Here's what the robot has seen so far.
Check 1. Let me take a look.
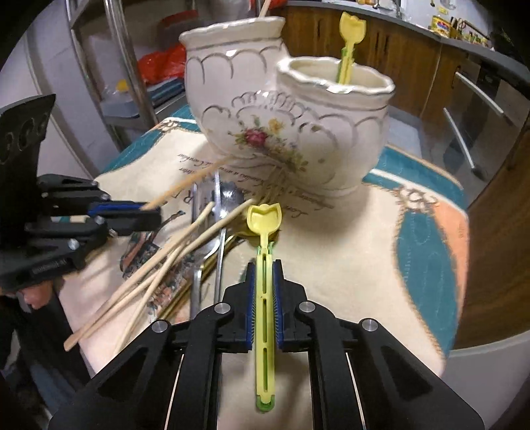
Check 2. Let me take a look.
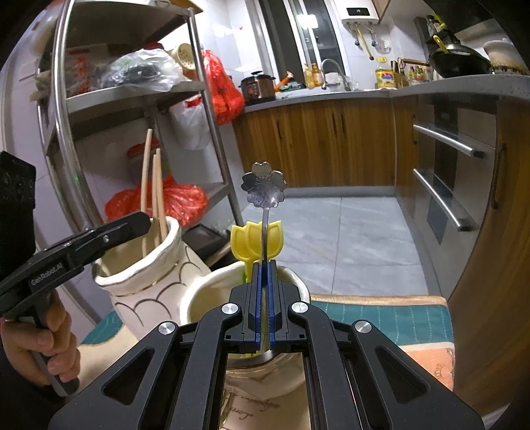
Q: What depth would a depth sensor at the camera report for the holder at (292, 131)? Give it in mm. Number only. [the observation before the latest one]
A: 125
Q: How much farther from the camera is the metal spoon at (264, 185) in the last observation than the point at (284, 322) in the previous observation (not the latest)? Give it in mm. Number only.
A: 56
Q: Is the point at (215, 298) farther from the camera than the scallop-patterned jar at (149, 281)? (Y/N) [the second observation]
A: Y.
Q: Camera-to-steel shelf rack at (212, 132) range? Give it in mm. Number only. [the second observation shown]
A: 727
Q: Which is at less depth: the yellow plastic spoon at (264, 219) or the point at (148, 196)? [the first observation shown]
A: yellow plastic spoon at (264, 219)
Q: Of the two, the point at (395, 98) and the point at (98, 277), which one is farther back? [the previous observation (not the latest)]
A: point at (395, 98)
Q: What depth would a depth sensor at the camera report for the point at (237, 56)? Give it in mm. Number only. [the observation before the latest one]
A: 102
